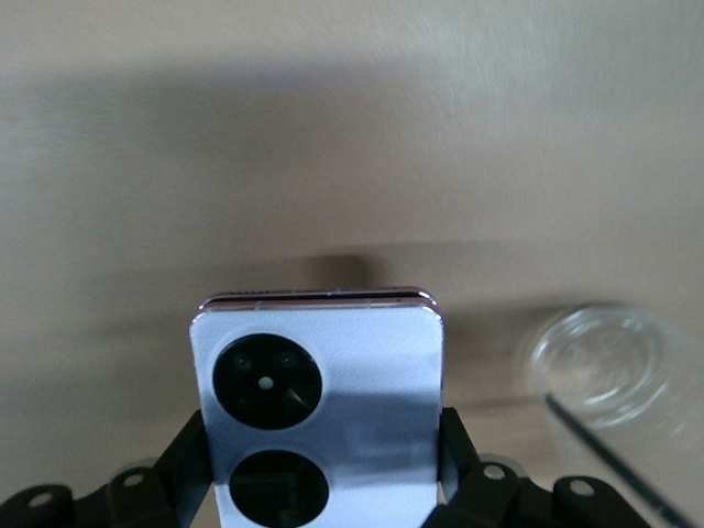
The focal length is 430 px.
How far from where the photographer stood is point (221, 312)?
0.126m

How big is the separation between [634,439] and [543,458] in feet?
0.144

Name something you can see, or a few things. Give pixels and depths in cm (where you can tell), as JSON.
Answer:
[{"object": "pale-lavender phone", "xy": [319, 406], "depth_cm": 13.3}, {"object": "clear round lid", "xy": [615, 364]}]

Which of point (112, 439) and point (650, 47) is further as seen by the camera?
point (112, 439)

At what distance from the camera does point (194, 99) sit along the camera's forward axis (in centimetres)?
14.9

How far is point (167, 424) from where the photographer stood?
200mm

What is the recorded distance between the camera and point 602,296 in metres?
0.177

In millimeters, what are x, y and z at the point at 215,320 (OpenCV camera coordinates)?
(-41, 16, 126)

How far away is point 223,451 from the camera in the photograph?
137mm

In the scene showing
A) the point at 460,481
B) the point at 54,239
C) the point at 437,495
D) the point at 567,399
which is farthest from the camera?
the point at 567,399

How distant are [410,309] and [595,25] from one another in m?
0.114

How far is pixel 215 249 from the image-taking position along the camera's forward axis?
0.169m

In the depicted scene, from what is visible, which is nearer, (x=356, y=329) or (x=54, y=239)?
(x=356, y=329)

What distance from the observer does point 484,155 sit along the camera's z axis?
15.6 cm

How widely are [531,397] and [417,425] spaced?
0.286 ft

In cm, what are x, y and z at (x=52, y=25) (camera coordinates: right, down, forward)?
(-10.0, -8.0, 14.0)

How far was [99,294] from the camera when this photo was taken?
17.6 centimetres

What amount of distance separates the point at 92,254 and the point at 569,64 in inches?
7.55
